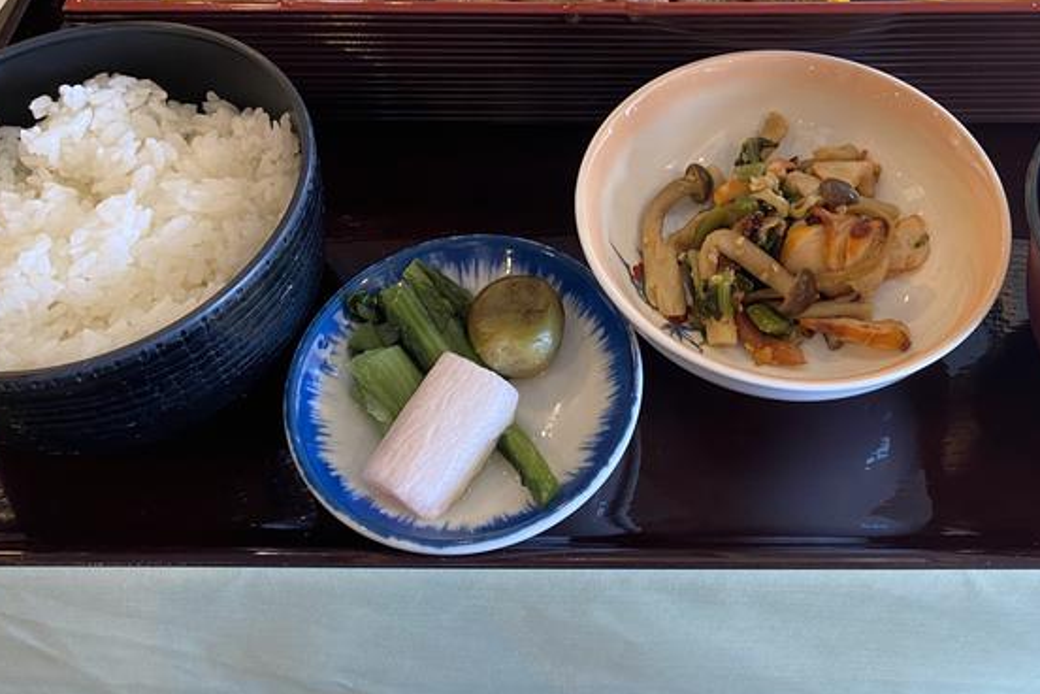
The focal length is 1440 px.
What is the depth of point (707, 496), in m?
0.339
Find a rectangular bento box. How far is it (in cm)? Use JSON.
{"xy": [667, 34], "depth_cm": 39.3}
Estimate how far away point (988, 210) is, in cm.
36.3
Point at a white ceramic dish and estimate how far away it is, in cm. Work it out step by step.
Position in the image: (814, 119)
Endpoints: (588, 146), (1007, 259)
Size in pixels = √((1007 - 588)² + (259 - 146)²) = 434 px
Real size ≈ 11.5 cm
Depth = focal length × real size / size in pixels = 1440 × 11.5 / 434 = 38.2 cm
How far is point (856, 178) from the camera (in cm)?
37.9
